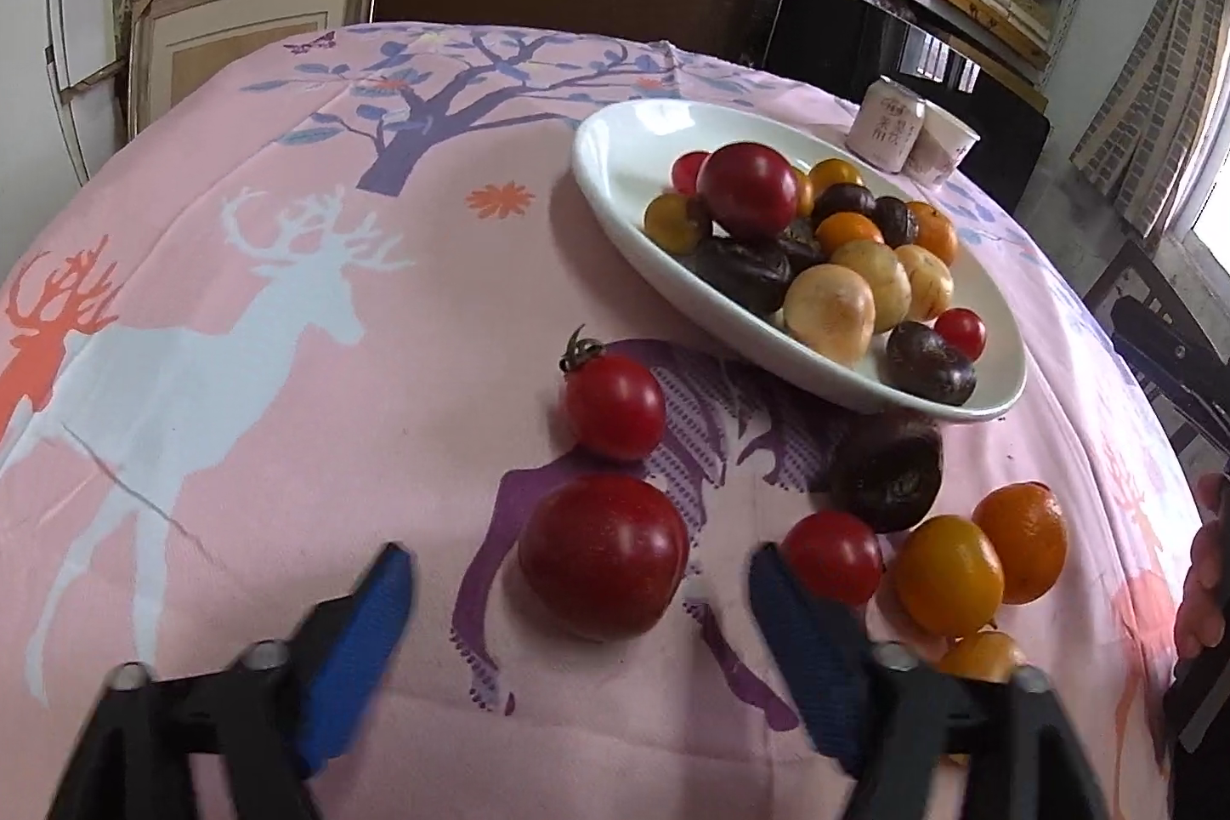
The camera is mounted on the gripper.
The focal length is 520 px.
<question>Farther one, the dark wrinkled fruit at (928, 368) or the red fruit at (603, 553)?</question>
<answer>The dark wrinkled fruit.</answer>
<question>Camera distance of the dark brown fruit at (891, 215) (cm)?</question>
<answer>23.2 centimetres.</answer>
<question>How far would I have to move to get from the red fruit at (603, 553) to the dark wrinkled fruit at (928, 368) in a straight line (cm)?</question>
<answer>15.6 centimetres.</answer>
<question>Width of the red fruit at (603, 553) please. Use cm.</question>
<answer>3.5 centimetres.</answer>
